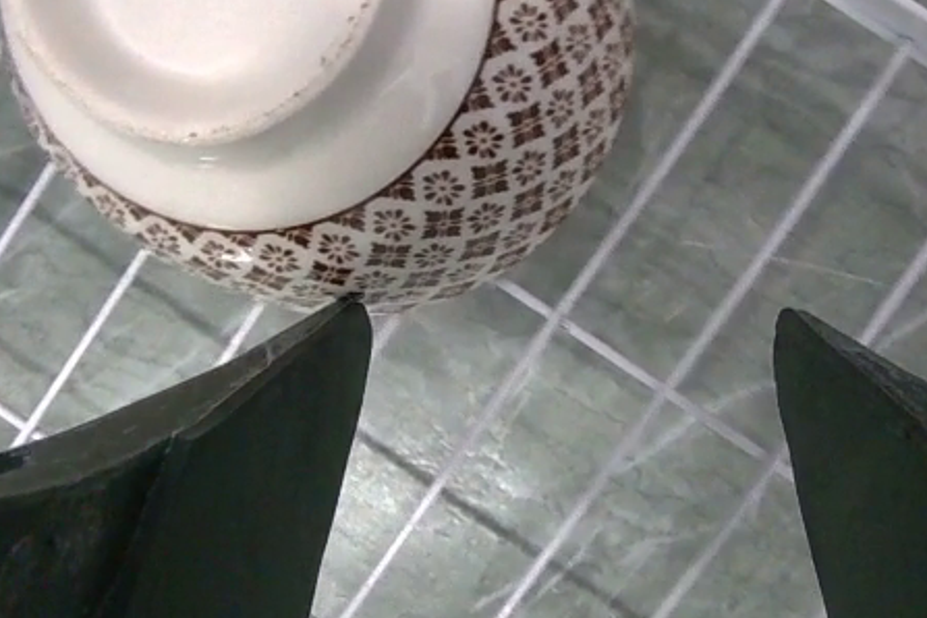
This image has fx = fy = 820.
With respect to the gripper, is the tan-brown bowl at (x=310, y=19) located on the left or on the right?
left
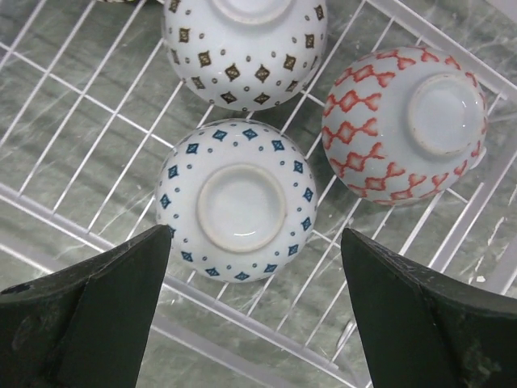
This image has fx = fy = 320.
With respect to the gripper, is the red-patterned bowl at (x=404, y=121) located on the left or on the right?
right
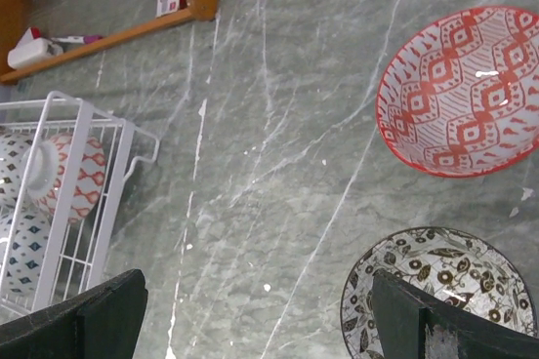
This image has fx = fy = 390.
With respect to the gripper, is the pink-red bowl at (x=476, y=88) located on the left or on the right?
right
